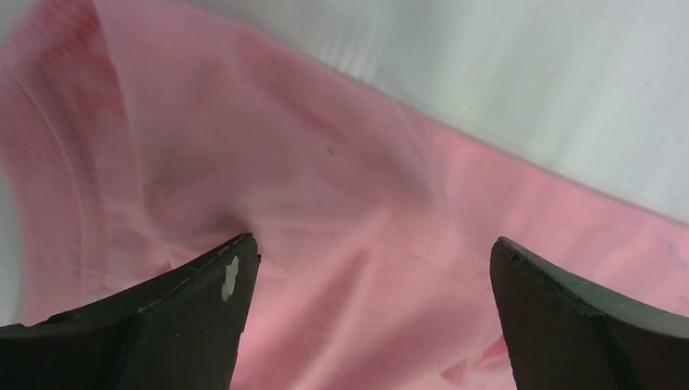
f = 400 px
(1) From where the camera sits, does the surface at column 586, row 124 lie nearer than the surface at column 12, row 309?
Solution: Nope.
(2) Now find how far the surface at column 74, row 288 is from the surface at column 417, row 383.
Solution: 18.1cm.
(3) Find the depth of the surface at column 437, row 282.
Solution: 21.0cm.
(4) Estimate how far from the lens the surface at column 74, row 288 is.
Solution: 14.3cm.
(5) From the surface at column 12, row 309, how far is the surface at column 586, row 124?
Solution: 26.4cm.
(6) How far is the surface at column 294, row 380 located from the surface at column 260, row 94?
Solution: 13.8cm.
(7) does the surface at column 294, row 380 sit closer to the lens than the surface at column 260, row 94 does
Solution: Nope.
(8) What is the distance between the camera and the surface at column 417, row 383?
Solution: 23.2cm.
